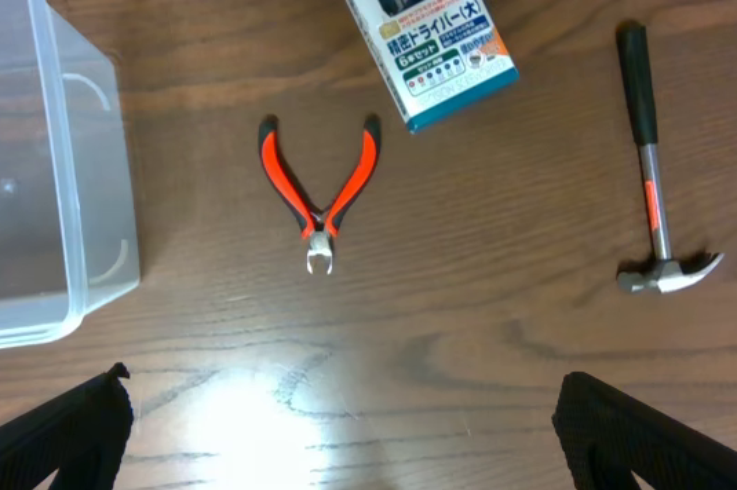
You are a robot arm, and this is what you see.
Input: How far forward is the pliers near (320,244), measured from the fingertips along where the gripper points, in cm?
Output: About 20.9 centimeters
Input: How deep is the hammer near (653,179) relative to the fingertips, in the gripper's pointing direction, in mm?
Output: About 226 millimeters
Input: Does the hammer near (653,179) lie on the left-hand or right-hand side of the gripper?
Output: Right
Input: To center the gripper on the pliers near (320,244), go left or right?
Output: Left
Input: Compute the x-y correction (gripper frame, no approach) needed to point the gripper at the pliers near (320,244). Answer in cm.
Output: 1.4 centimeters to the left, then 5.6 centimeters down
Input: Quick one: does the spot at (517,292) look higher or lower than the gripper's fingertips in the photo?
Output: Higher
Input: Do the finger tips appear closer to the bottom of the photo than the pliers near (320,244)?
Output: Yes
